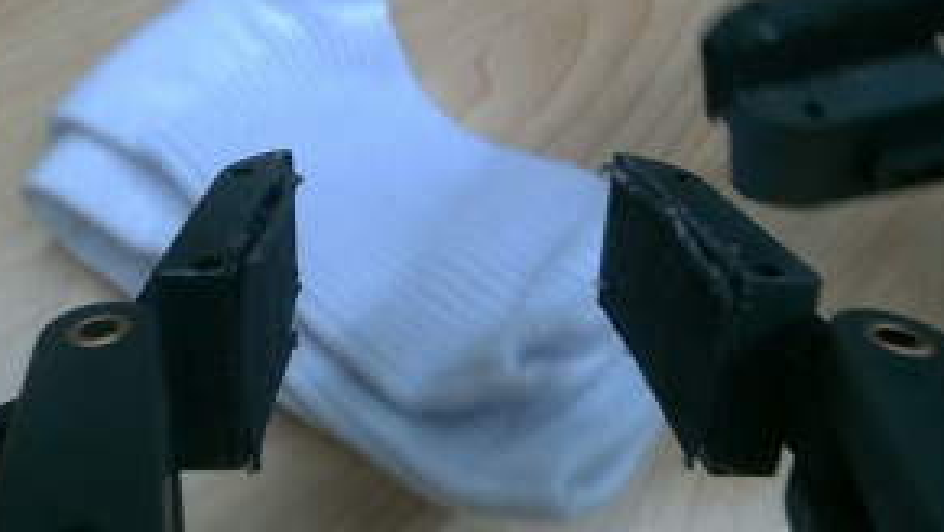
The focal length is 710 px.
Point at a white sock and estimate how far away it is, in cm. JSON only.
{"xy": [465, 371], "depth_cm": 11.2}
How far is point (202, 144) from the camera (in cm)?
14.6
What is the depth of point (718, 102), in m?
0.135
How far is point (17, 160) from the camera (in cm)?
16.5
